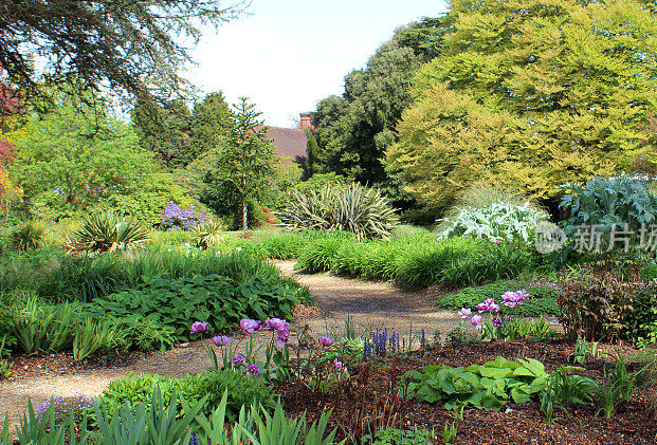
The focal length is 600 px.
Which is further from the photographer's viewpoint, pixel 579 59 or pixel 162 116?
pixel 579 59

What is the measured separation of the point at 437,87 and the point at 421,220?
6.20 m

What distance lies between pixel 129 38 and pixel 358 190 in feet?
28.5

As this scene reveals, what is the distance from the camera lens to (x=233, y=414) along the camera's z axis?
333cm

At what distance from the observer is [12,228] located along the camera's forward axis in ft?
44.3

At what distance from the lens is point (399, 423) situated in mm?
3084

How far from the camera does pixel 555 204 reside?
2188 cm

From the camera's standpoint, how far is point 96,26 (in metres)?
7.52

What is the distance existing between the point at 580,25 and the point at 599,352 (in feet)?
54.9

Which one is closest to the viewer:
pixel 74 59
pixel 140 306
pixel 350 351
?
pixel 350 351

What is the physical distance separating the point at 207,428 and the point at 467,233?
1020 centimetres

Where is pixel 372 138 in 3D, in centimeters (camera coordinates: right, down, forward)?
(217, -404, 2921)

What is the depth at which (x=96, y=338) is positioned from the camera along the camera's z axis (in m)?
5.20

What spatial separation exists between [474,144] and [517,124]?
61.9 inches

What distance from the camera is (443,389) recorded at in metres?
3.42

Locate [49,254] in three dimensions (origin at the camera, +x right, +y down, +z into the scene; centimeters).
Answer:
(-468, 54, 1023)

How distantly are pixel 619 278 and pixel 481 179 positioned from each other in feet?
46.3

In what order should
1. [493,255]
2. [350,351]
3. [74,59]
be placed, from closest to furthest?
[350,351] → [74,59] → [493,255]

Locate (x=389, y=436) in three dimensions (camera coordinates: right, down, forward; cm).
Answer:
(30, 103, 286)

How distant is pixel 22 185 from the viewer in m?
18.6

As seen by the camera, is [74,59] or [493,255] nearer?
[74,59]

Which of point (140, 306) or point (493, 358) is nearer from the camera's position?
point (493, 358)

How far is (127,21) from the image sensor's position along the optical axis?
777 cm
